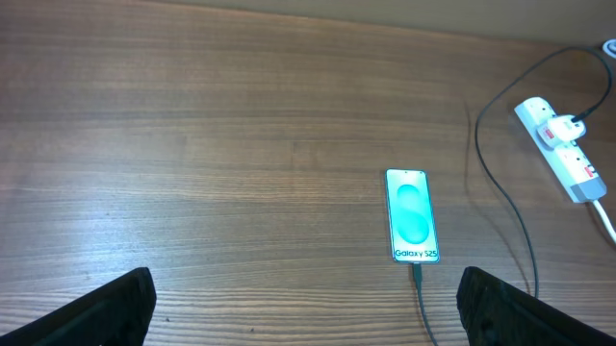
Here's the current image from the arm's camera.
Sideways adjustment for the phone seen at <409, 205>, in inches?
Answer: Maybe 6.1 inches to the right.
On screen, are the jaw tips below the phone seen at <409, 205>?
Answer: Yes.
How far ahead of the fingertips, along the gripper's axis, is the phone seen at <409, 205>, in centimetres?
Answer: Approx. 34.1 centimetres.
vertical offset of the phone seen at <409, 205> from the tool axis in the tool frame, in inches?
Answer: The gripper should go 7.2 inches down.
